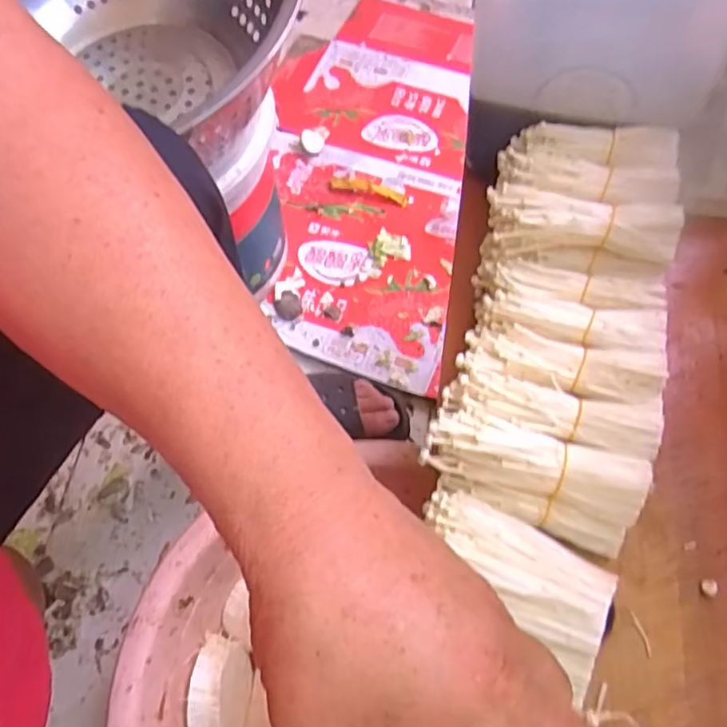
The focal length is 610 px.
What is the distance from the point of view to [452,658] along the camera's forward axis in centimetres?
17.7

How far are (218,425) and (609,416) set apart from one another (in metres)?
0.259

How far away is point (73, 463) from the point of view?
0.715 metres

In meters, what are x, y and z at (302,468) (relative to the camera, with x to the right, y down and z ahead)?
(-0.019, 0.032, 0.186)

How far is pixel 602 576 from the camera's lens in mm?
338

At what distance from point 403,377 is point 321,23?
2.218 ft

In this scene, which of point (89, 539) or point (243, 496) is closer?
point (243, 496)

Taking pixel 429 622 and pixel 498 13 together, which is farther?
pixel 498 13

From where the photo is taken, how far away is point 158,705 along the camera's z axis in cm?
47.9

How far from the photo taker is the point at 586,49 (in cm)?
39.4

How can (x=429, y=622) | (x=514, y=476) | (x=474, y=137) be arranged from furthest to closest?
(x=474, y=137) > (x=514, y=476) > (x=429, y=622)

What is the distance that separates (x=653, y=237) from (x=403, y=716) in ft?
1.097

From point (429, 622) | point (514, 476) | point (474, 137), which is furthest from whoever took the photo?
point (474, 137)

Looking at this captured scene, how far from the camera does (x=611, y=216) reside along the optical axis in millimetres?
394

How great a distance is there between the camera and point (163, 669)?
486 millimetres

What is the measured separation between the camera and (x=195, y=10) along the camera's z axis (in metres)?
0.632

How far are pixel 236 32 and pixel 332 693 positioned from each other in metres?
0.617

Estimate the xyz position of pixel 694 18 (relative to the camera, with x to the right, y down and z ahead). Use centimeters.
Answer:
(19.8, -20.6, 36.4)

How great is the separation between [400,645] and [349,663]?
0.051ft

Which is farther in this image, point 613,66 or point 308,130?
point 308,130

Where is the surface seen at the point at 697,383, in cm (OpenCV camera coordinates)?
(23.3, 1.4, 42.6)

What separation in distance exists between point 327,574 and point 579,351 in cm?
26.3

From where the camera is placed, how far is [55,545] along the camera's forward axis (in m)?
0.671
